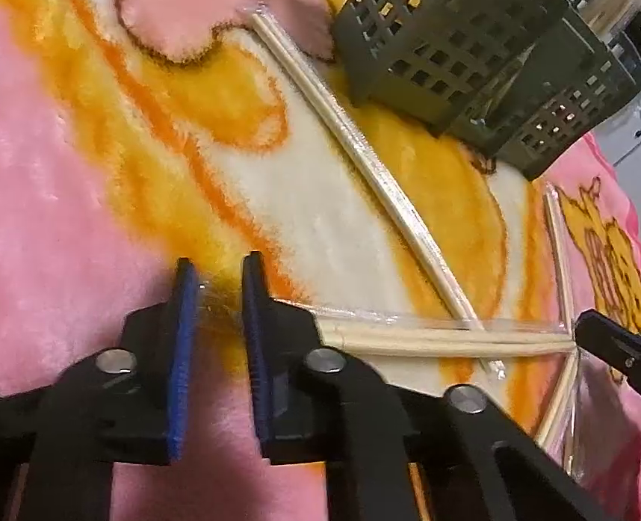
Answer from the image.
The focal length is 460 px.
how far the surface at [79, 317] from the surface at [261, 244]
I need it in mm. Roughly is fine. Reply in plain English.
Best guess: 62 millimeters.
Report the depth difference of the dark green slotted utensil caddy at [459, 18] with respect to the surface at [159, 105]. I need it in mm. Roughly is fine. Reply in plain English.
It's 36 millimeters deeper.
Which is the more distant of the surface at [300, 402] and the surface at [261, 244]? Reply in plain English.
The surface at [261, 244].
depth of the surface at [454, 347]
I need it in mm. Roughly is fine. Reply in plain English.
169 millimeters.
How far is the surface at [79, 317] from me, looking through this camera? I need it in mm. Roughly is fine. Reply in plain English.
Maybe 102 millimeters.
the surface at [376, 415] further than 40 millimeters from cam
Answer yes or no.
Yes
If you measured straight from the surface at [25, 257] to the dark green slotted utensil caddy at [459, 18] with a ruler, what would you get? I need it in mm. Roughly is fine. Reply in plain English.
Approximately 190 millimeters.
